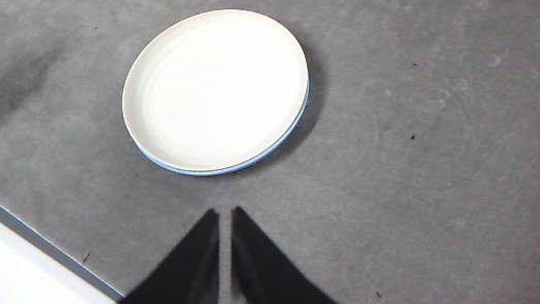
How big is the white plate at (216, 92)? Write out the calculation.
Physical size: about 20.1 cm
Opposite edges: (130, 134), (301, 49)
Size in the image = sqrt((301 - 130)^2 + (134 - 49)^2) = 191 px
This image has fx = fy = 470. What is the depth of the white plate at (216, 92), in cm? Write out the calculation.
Distance = focal length * physical size / size in the image = 470 * 20.1 / 191 = 49.5 cm
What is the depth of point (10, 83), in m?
0.628
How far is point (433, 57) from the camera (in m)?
0.478
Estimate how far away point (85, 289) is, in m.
0.437
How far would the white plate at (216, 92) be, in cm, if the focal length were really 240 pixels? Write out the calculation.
Distance = focal length * physical size / size in the image = 240 * 20.1 / 191 = 25.3 cm
